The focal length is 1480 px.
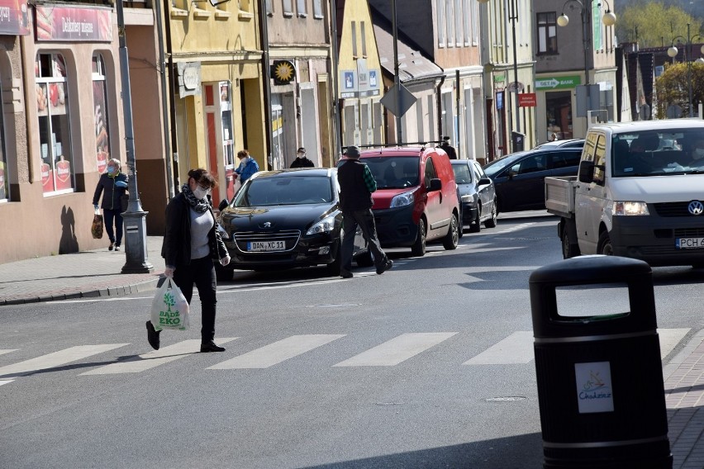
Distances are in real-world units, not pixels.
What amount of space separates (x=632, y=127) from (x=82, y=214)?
41.4ft

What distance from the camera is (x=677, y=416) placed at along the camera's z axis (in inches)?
338

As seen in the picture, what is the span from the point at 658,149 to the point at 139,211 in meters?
8.23

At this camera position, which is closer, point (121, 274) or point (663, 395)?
point (663, 395)

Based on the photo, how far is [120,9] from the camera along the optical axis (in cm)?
2222

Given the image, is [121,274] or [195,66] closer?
[121,274]

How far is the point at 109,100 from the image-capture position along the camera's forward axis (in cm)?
3008

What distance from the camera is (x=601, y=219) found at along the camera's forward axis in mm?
17812

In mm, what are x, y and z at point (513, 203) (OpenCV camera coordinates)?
(4019, -771, 36812)

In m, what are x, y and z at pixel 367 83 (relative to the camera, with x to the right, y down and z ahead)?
(0.52, -5.10, 50.00)

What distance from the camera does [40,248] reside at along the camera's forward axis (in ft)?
84.7

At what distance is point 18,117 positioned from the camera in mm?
25656

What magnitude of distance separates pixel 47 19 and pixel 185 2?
7.20 metres

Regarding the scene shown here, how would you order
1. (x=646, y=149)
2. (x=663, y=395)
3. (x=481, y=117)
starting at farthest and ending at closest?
(x=481, y=117), (x=646, y=149), (x=663, y=395)

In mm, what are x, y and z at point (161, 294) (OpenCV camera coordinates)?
(-1676, 527, 13023)

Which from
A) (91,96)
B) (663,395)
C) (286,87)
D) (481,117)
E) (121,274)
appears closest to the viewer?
(663,395)

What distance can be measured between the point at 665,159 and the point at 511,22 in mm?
60505

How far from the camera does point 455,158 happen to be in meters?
39.3

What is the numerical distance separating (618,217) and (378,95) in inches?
1368

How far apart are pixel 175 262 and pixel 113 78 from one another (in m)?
17.3

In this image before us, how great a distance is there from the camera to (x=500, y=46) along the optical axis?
2933 inches

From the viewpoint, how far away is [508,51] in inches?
3019

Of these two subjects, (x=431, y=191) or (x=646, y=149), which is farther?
(x=431, y=191)
